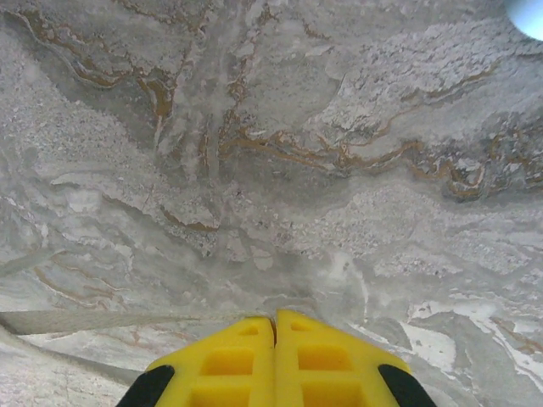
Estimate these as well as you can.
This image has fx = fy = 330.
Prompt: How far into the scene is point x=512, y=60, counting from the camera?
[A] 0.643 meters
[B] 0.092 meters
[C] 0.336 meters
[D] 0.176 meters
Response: [D]

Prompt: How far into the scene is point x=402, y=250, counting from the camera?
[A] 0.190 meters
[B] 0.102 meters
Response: [A]

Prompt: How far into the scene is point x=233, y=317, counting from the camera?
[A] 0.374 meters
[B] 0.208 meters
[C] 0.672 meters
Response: [B]

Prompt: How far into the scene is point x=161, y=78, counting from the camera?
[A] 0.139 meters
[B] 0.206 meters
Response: [B]

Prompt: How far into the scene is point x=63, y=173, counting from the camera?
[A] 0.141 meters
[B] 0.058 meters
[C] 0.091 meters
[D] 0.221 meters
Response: [D]

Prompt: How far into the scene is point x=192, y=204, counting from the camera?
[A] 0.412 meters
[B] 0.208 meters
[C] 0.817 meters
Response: [B]

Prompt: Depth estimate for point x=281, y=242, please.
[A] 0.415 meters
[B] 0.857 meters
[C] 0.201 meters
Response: [C]

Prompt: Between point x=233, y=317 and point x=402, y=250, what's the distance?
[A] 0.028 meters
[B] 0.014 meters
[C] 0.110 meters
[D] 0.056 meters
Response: [C]

